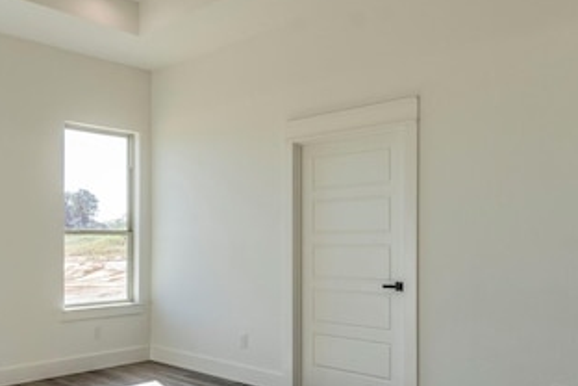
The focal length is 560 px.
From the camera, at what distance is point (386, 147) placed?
4593 mm

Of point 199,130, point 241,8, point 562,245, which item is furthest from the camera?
point 199,130

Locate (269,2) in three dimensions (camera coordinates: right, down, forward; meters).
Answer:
(-0.19, -1.44, 4.54)

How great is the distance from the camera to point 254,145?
523cm

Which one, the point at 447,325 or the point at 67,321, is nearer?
the point at 447,325

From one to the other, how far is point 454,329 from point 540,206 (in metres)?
0.95

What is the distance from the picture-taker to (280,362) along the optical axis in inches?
192

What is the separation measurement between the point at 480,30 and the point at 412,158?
2.95 ft

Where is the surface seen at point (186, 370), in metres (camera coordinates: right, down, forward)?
(-1.03, 1.78, 5.43)

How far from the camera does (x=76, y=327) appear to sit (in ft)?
16.9

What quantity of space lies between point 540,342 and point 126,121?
417 cm

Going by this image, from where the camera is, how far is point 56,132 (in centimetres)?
513

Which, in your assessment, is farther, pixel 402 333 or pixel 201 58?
pixel 201 58

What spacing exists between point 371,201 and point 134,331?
285cm

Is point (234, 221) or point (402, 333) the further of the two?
point (234, 221)

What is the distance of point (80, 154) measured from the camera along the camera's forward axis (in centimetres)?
544

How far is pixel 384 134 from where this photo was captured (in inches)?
181

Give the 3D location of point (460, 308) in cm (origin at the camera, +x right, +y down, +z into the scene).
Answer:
(111, 80, 405)

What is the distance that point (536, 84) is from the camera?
3.89 metres

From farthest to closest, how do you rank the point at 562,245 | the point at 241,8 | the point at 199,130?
1. the point at 199,130
2. the point at 241,8
3. the point at 562,245

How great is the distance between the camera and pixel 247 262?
205 inches

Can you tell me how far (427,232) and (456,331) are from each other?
0.70 m

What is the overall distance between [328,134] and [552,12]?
5.35 ft
